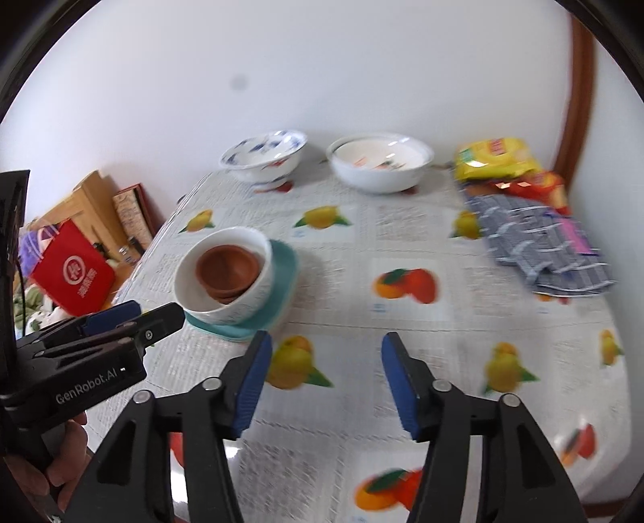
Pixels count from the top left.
farther one between the point at (x=532, y=308) and the point at (x=441, y=194):
The point at (x=441, y=194).
3D distance between the point at (x=155, y=143) and the point at (x=375, y=445):
84.5 cm.
distance from camera to the point at (x=375, y=445):
18.9 cm.
lens-to-point at (x=408, y=330) distance:
26.5 cm.
